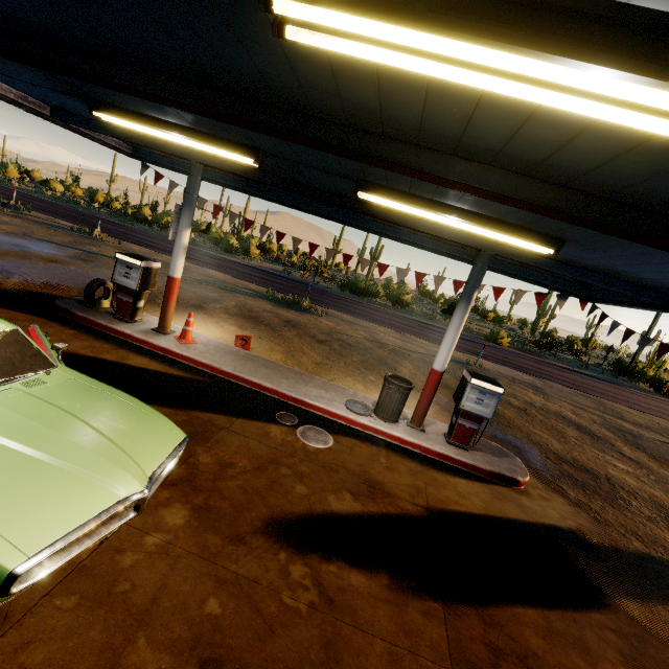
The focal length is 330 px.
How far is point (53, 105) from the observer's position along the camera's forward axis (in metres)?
7.11

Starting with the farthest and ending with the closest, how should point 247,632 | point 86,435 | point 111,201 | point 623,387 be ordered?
point 111,201
point 623,387
point 86,435
point 247,632

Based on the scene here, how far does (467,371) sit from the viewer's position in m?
6.99

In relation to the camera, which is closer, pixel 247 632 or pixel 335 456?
pixel 247 632

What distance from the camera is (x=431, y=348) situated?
1608 cm

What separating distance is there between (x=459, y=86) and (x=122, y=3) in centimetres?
236

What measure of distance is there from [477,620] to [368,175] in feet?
18.0

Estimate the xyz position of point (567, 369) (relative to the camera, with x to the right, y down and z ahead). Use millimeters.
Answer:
(16286, 2452, 23422)

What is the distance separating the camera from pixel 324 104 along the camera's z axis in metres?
2.83

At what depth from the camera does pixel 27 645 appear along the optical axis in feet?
7.58

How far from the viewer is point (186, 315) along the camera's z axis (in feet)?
33.8

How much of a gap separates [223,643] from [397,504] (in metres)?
2.91

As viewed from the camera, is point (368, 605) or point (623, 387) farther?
point (623, 387)

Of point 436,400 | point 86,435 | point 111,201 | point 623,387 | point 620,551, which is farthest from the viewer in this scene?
point 111,201

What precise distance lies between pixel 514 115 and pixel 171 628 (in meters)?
4.50

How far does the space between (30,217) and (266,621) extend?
2370 cm

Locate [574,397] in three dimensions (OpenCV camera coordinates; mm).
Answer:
(10803, 2848, 15062)

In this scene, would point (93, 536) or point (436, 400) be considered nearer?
point (93, 536)

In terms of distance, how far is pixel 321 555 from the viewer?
372cm

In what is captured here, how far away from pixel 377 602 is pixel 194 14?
16.8ft

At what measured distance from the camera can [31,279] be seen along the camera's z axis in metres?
9.24

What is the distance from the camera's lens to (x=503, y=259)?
824 cm

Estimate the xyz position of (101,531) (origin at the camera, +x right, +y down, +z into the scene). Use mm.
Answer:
(-1808, 1531, 2600)
